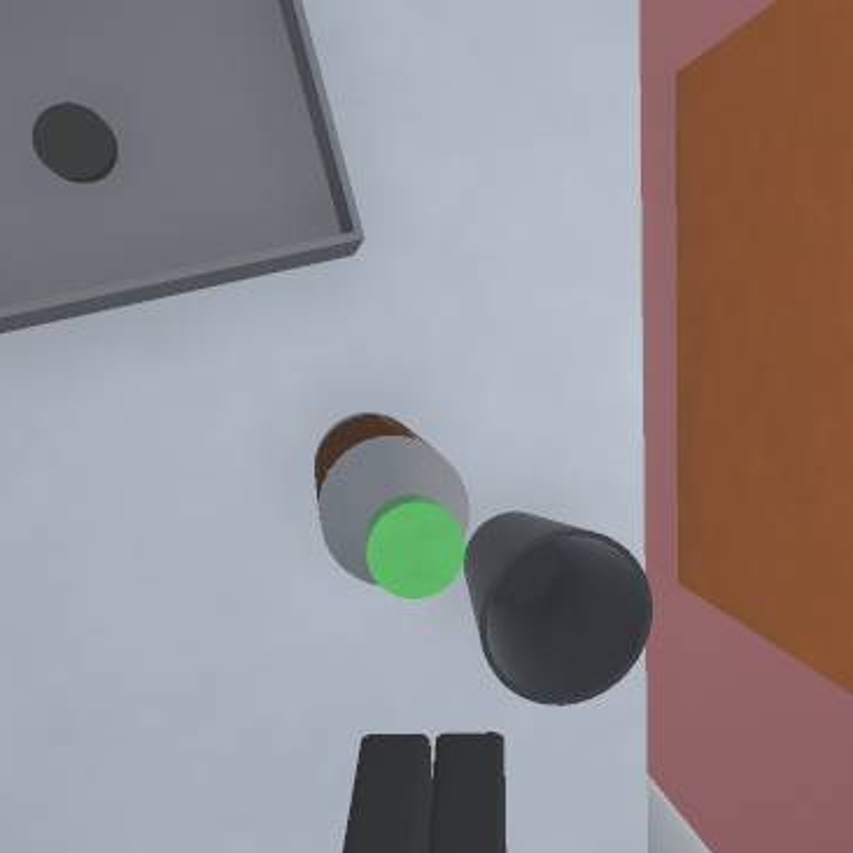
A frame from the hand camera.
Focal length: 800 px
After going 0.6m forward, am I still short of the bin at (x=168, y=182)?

no

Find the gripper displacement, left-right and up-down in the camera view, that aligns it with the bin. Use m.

left 0.138; up 0.023

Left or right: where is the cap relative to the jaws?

left

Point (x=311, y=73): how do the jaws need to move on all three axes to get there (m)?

left 0.062; up 0.071; forward 0.270

